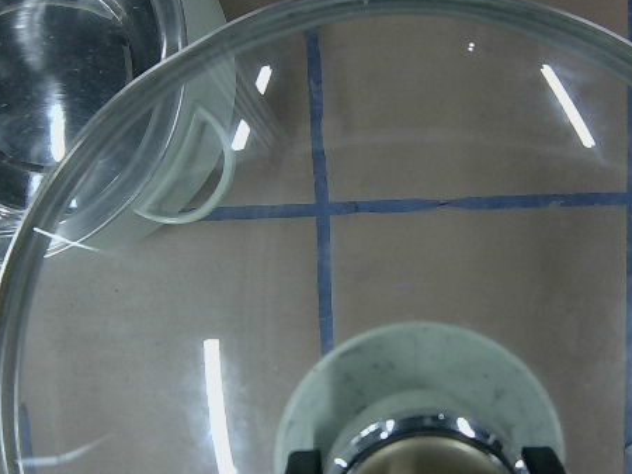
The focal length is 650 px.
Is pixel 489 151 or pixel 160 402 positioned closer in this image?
pixel 489 151

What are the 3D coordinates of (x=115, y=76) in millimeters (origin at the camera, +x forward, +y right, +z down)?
(462, -137, -110)

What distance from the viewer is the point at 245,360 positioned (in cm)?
51.1

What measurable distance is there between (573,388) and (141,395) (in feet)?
1.112

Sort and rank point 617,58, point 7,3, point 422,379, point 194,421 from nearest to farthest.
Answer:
point 422,379 → point 617,58 → point 7,3 → point 194,421

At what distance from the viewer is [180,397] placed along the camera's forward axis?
0.519 metres

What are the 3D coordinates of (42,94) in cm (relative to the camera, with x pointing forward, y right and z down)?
(47.4, -19.0, -9.9)

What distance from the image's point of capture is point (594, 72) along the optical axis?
0.649 feet

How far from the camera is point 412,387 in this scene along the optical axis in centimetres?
15.5

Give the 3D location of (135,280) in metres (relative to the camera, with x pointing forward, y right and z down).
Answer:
(0.512, -0.137, 0.033)

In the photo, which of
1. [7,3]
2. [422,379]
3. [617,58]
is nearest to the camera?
[422,379]

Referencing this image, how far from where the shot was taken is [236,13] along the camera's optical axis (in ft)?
1.591

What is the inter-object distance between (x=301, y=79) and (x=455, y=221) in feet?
0.513

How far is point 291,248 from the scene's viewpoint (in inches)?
19.66

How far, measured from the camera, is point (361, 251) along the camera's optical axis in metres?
0.495

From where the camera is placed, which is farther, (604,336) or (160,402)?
(160,402)

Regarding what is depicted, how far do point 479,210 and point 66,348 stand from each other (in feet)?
1.102

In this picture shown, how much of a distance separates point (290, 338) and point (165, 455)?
5.41 inches

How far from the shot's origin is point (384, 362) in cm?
15.7

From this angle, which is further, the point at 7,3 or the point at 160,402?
the point at 160,402

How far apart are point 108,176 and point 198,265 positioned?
5.73 inches

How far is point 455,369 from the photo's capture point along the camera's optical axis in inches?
6.05
